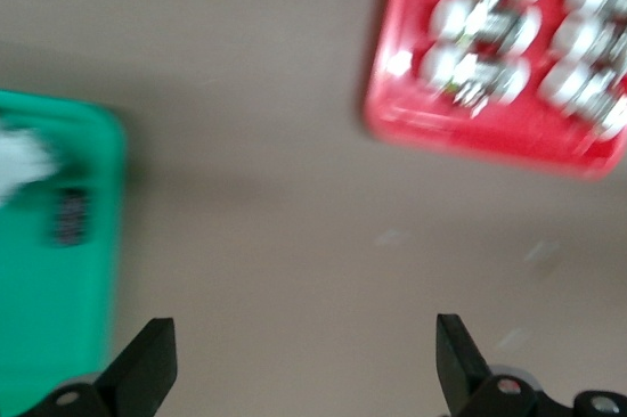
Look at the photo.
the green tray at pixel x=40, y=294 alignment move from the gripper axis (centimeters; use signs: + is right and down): -29, 10
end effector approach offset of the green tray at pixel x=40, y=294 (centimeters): 27
